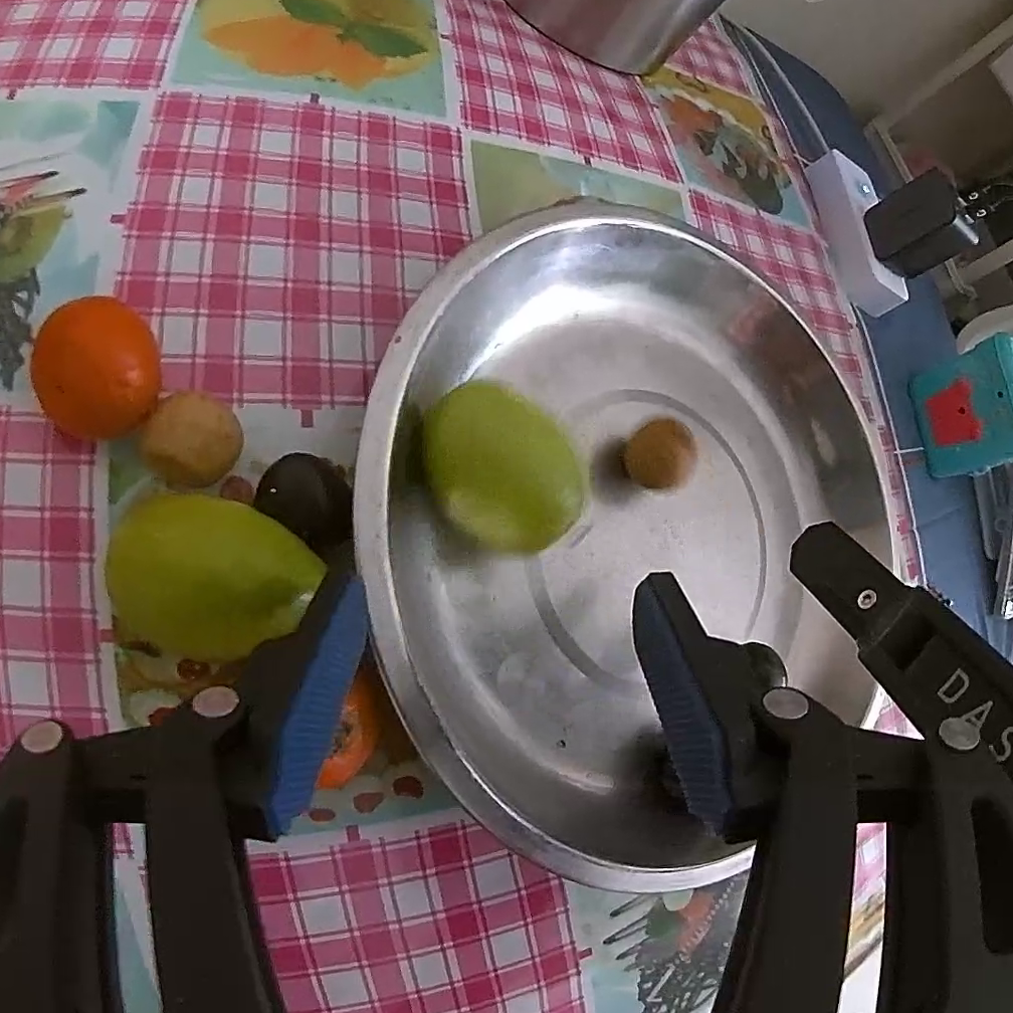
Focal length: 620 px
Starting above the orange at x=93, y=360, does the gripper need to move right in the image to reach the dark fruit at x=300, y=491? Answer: yes
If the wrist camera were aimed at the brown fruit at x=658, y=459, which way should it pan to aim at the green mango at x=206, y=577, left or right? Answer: left
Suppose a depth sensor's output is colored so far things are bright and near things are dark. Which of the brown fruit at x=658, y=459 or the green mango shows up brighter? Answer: the brown fruit
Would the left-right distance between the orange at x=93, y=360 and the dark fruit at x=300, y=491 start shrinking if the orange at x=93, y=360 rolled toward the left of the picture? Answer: no
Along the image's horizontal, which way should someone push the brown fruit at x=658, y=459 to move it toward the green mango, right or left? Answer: left
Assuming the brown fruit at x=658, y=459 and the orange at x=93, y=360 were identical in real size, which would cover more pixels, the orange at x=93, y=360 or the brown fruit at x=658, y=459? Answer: the orange
